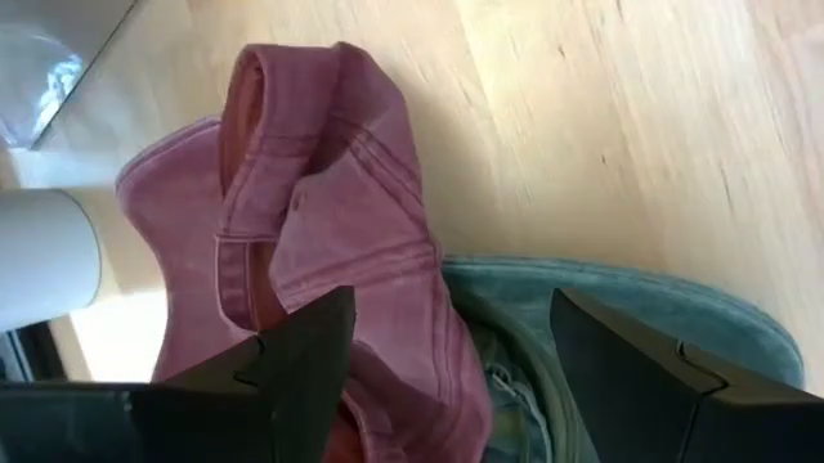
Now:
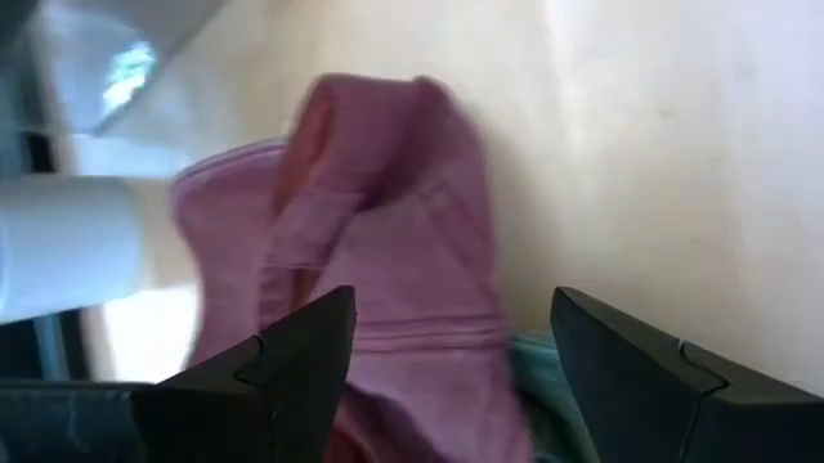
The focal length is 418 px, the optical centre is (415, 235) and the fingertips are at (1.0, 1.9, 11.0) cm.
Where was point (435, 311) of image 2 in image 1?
[375, 246]
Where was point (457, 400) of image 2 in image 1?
[406, 323]
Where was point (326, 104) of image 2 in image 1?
[253, 75]
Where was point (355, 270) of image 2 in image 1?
[304, 228]
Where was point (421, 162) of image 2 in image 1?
[352, 122]
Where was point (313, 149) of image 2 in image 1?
[248, 120]
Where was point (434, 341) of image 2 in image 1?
[378, 273]
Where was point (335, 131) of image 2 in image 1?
[265, 99]
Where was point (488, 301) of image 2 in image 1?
[419, 229]
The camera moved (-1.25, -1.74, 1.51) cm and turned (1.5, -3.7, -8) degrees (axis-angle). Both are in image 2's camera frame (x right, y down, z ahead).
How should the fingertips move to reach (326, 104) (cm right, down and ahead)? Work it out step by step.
Match in image 1: (253, 75)
Lens distortion: small
Without the rotation = (253, 75) rotated by (-1.5, 3.7, 8) degrees = (307, 72)
Parallax in y = 72 - 104 = -32 px
Pixels from centre = 72 - 235 = -163 px
Depth = (focal length * move down - pixels from centre * move ahead) / parallax = (418 * (-1.74) - (-163) * 1.51) / (-32) = (-727.32 - (-246.13)) / (-32) = -481.19 / (-32) = 15.0 cm
Right of the camera = (x - centre x) * depth / focal length = (326 - 415) * 15.0 / 418 = -3.2 cm
Down from the camera = (y - centre y) * depth / focal length = (104 - 235) * 15.0 / 418 = -4.7 cm
Offset = (right, down, depth) - fingertips = (-3.2, -4.7, 15.0) - (1.0, 1.9, 11.0) = (-4.2, -6.6, 4.0) cm
Is that point where the fingertips would close? no
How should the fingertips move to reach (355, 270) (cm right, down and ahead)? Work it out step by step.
Match in image 1: (304, 228)
Lens distortion: small
Without the rotation = (304, 228) rotated by (-1.5, 3.7, 8) degrees = (334, 226)
Parallax in y = 226 - 270 = -44 px
Pixels from centre = 226 - 235 = -9 px
Depth = (focal length * move down - pixels from centre * move ahead) / parallax = (418 * (-1.74) - (-9) * 1.51) / (-44) = (-727.32 - (-13.59)) / (-44) = -713.73 / (-44) = 16.2 cm
Right of the camera = (x - centre x) * depth / focal length = (355 - 415) * 16.2 / 418 = -2.3 cm
Down from the camera = (y - centre y) * depth / focal length = (270 - 235) * 16.2 / 418 = 1.4 cm
Offset = (right, down, depth) - fingertips = (-2.3, 1.4, 16.2) - (1.0, 1.9, 11.0) = (-3.3, -0.5, 5.2) cm
Is that point where the fingertips would close? no
